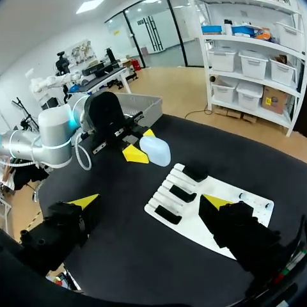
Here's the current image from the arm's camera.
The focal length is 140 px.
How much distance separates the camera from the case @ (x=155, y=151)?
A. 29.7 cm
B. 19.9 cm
B
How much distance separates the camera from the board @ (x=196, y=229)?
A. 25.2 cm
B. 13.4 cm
A
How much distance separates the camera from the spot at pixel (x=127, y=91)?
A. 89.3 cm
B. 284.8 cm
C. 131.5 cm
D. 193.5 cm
D
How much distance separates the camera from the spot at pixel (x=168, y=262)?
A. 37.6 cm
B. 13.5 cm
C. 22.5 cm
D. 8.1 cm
C
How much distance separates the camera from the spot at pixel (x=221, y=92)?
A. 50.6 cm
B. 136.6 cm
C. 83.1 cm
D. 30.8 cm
B
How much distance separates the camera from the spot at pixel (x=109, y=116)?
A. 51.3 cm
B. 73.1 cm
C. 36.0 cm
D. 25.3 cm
D
